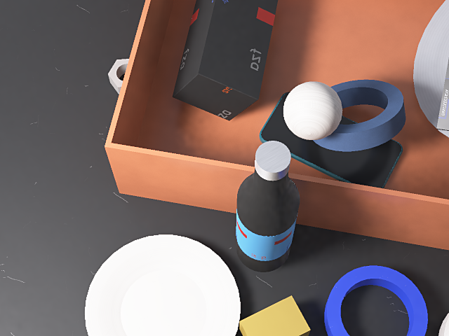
- What's the depth of the bottle at 266,210 in this frame?
- about 73.5 cm
- Can you estimate how far the ball at 313,110 is from the spot at 437,131?
- about 20.4 cm
- Range to the spot at 381,0?
- about 102.5 cm
